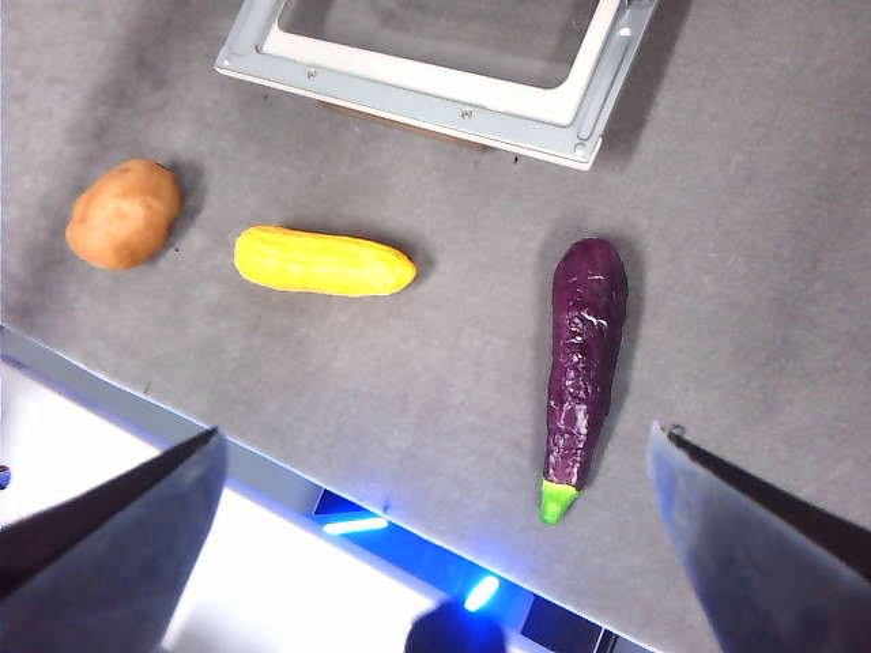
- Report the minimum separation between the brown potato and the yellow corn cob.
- Approximately 7.6 cm.
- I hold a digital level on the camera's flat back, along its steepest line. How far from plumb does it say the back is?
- Approximately 69°.
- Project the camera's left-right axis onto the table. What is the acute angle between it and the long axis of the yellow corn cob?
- Approximately 8°.
